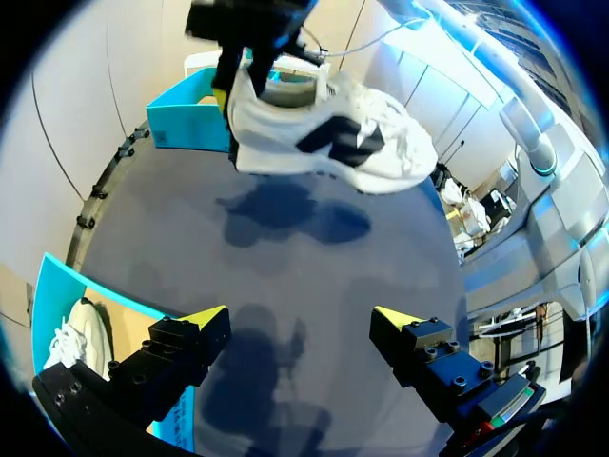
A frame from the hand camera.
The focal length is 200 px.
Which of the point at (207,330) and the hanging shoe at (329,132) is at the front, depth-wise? point at (207,330)
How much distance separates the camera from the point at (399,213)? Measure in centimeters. 50
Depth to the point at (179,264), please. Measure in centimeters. 31
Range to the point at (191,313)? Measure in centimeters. 28
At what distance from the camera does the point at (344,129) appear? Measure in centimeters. 18
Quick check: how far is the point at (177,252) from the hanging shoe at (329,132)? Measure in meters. 0.32
